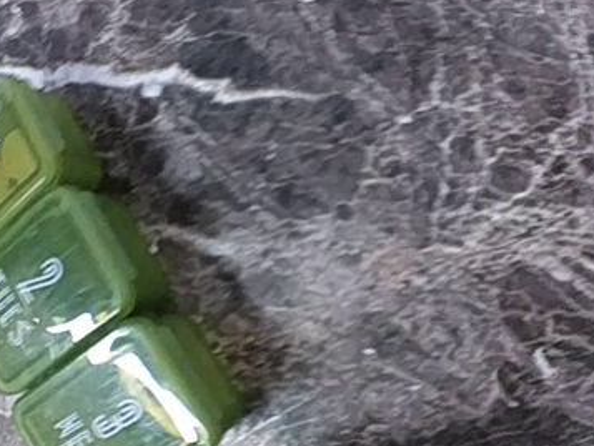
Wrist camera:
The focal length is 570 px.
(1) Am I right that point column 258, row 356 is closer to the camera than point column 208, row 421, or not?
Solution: no
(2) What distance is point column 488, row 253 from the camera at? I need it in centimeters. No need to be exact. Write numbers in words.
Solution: ten centimetres
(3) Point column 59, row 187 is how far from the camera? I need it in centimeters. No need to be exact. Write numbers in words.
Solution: ten centimetres
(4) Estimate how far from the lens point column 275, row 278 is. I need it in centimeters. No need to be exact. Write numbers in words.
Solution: eleven centimetres
